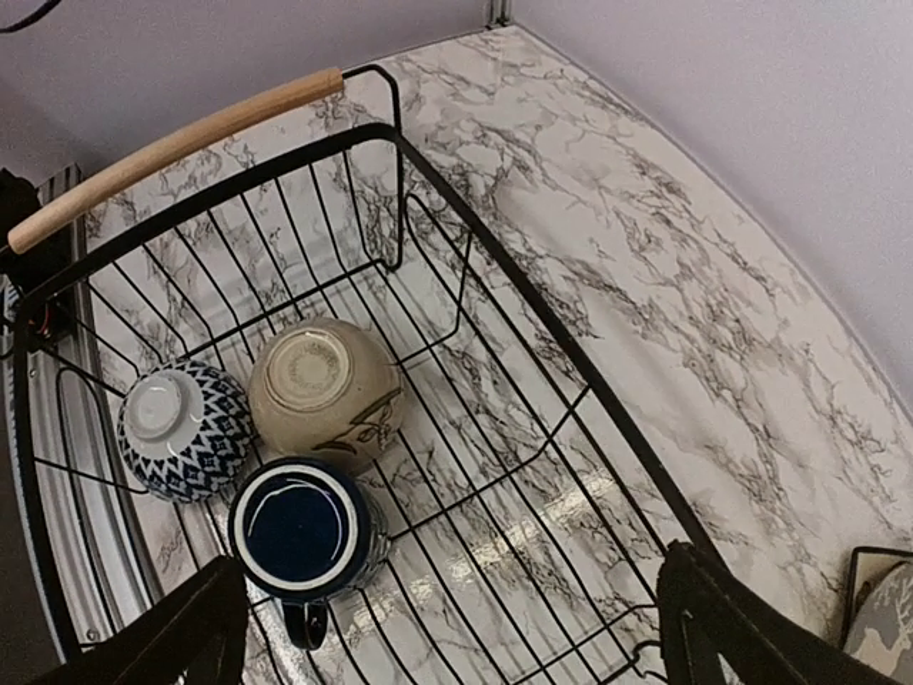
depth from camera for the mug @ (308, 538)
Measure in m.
0.240 m
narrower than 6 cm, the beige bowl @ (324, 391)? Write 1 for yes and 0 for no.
0
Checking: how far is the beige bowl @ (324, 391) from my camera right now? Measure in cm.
30.1 cm
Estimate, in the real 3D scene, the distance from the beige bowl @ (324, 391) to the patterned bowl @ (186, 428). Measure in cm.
10.4 cm
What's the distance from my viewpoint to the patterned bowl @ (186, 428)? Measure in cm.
30.0 cm
